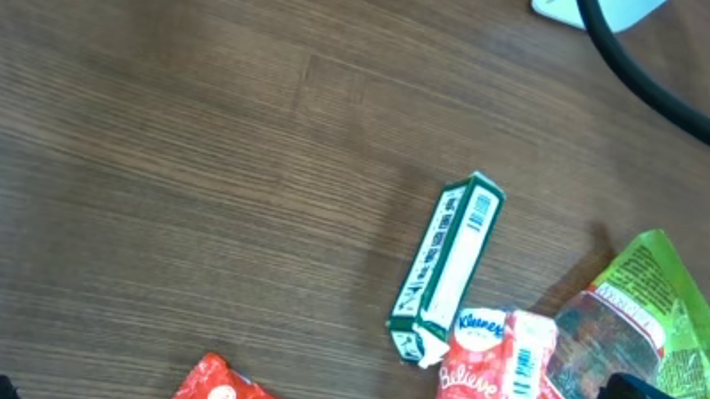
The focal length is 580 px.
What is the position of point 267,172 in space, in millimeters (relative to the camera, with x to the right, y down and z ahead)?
(-48, -14, 312)

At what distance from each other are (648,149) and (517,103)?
0.12m

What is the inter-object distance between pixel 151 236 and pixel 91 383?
7.4 cm

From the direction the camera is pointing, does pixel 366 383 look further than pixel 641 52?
No

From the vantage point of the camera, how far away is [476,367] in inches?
12.13

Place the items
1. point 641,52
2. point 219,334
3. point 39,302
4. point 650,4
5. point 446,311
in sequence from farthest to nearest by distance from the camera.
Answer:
1. point 641,52
2. point 650,4
3. point 446,311
4. point 219,334
5. point 39,302

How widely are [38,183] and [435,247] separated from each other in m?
0.21

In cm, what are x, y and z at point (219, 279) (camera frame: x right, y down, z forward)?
(-7.0, 4.1, 29.1)

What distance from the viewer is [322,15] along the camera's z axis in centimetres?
34.4

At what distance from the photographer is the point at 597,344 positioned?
0.35m

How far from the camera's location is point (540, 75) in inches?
16.20

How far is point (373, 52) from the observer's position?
0.35 m

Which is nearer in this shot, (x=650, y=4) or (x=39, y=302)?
(x=39, y=302)

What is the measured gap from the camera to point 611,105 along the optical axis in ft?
1.43

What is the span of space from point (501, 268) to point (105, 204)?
0.778 ft

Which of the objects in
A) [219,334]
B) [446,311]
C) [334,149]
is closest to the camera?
[219,334]

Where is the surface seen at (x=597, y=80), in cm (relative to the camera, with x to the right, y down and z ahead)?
(17.6, -8.7, 43.5)

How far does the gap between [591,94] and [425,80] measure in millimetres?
142

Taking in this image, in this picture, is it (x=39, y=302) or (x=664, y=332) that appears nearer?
(x=39, y=302)

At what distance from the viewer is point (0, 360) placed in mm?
242

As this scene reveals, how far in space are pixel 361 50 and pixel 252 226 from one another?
5.07 inches

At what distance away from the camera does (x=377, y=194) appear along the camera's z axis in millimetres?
339

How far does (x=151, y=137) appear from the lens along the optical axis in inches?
11.36
